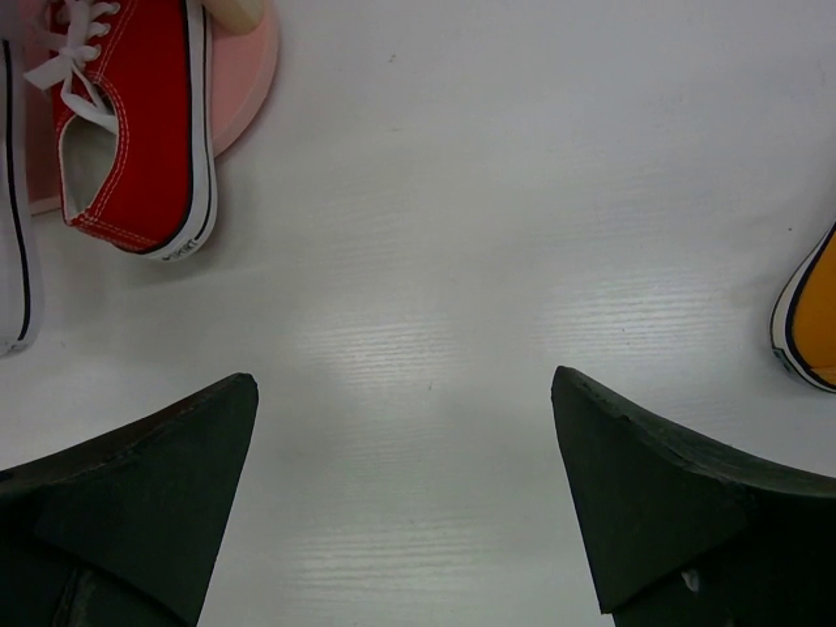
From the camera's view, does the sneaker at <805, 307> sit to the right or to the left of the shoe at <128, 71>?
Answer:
right
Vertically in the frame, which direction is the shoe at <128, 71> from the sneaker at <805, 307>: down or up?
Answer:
up
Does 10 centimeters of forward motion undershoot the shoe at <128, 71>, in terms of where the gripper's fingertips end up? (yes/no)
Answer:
yes
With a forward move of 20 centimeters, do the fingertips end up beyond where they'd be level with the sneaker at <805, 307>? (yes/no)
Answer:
yes
